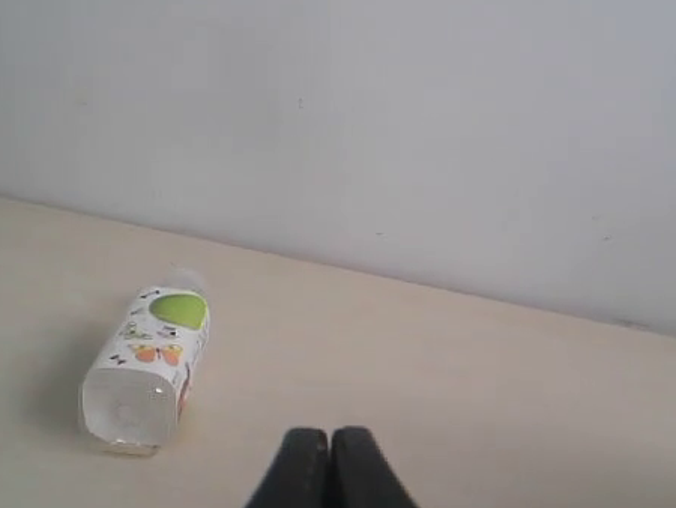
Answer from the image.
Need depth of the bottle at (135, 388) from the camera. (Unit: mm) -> 478 mm.
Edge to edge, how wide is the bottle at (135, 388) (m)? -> 0.061 m.
